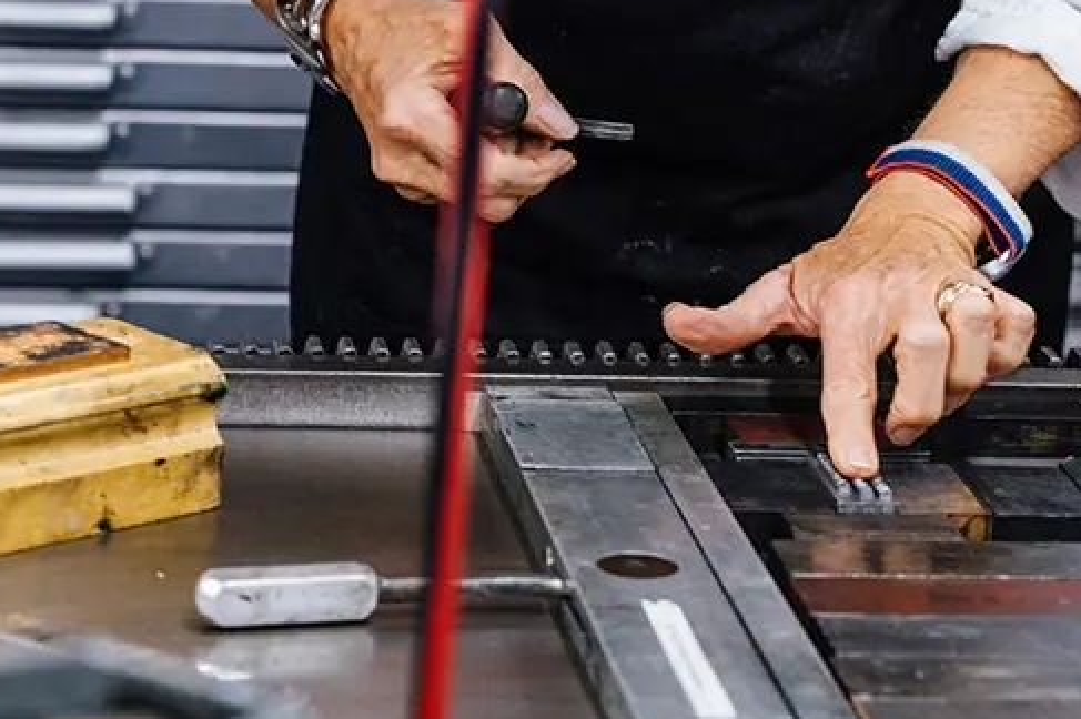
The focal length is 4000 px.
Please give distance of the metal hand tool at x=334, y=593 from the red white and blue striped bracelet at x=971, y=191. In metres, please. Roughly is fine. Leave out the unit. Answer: 0.42
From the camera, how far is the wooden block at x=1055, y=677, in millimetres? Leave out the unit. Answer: 1316
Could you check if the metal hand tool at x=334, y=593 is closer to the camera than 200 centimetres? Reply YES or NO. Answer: YES
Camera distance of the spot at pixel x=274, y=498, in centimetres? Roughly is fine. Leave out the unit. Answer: 146
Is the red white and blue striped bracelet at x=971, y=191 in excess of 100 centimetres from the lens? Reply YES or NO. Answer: YES
